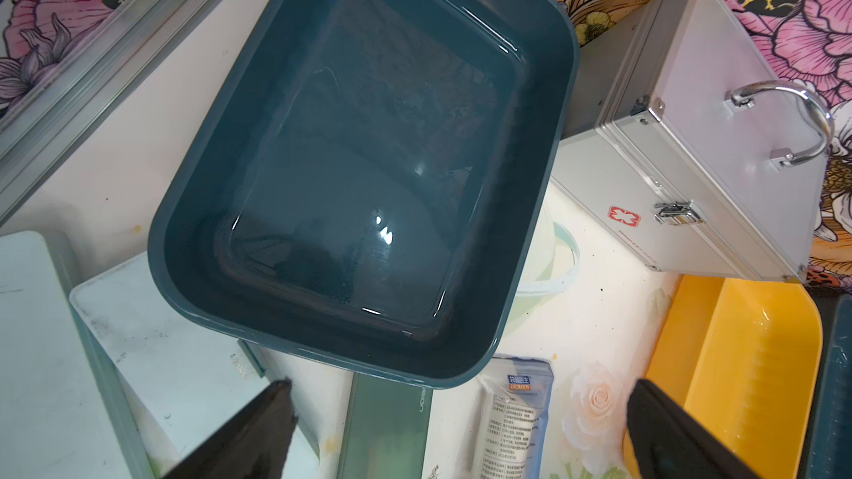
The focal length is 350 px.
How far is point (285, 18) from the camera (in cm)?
25.1
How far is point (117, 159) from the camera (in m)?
0.250
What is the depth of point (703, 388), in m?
0.499
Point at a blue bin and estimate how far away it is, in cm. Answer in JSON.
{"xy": [343, 224], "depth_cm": 30.7}
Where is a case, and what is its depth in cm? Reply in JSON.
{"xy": [690, 160], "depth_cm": 27.8}
